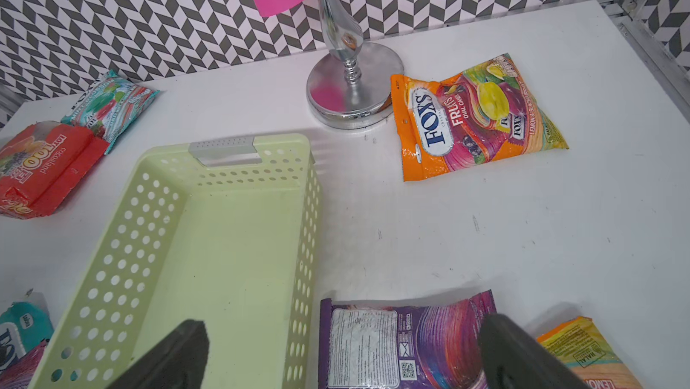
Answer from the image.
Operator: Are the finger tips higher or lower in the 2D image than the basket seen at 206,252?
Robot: lower
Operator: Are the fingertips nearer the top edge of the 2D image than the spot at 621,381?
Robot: yes
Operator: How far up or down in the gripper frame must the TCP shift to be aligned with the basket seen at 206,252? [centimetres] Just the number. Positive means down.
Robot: 15.2
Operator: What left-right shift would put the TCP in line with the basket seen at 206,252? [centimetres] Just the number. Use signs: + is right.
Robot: -14.8
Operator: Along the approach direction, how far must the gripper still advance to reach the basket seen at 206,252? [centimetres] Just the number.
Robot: 19.7
